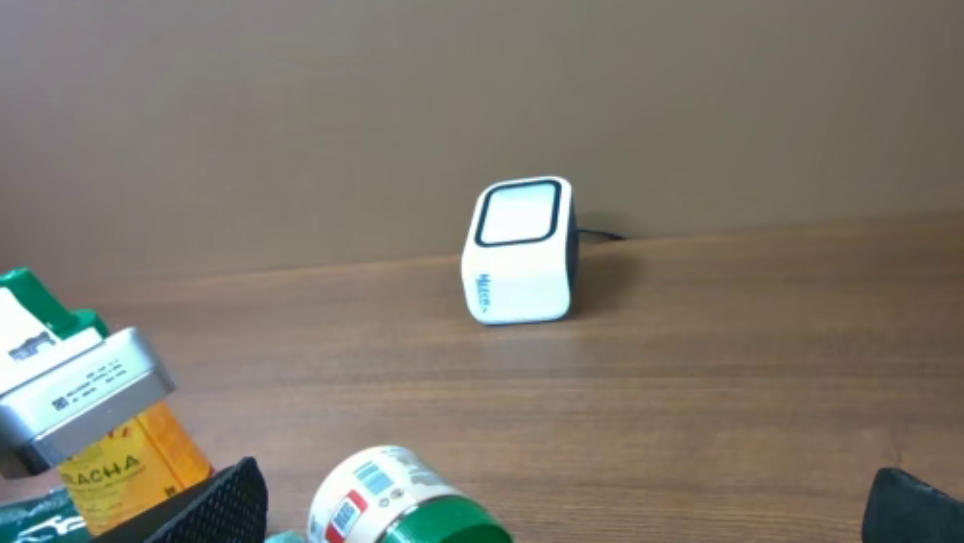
Compute the left/right, up/down and forward/back components of the move to the green packet, in the hand frame.
[A] 32 cm to the right, 22 cm down, 20 cm forward
[B] 32 cm to the left, 22 cm down, 20 cm forward
[C] 32 cm to the right, 22 cm up, 20 cm forward
[D] 32 cm to the left, 22 cm up, 20 cm forward
Answer:
[B] 32 cm to the left, 22 cm down, 20 cm forward
